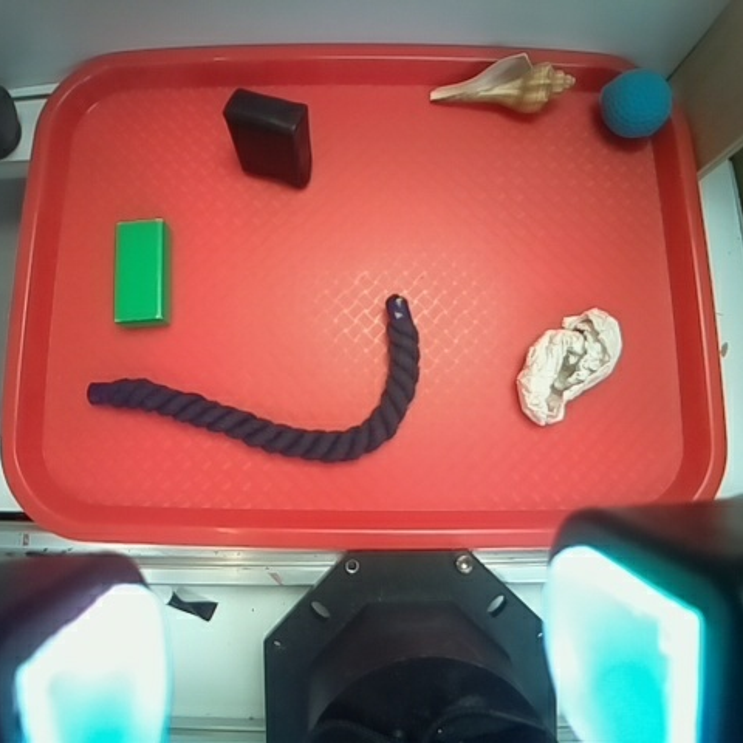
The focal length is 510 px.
How wide must the gripper open to fit around the white paper at (568, 364)? Tell me briefly.
To grasp the white paper at (568, 364), the gripper must open about 3.9cm.
I'd like to know the width of the green block at (140, 271). Tell me briefly.
A gripper closing on the green block at (140, 271) needs an opening of about 3.0cm.
For a 9cm opening, is the teal ball at (635, 104) narrow enough? Answer yes or no.
Yes
How wide is the black box at (267, 136) where the fingers would close on it? Tell me briefly.
The black box at (267, 136) is approximately 4.5cm in width.
How far off is the black box at (267, 136) from the teal ball at (635, 104)? Tell me briefly.
The 3D distance between the teal ball at (635, 104) and the black box at (267, 136) comes to 22.2cm.
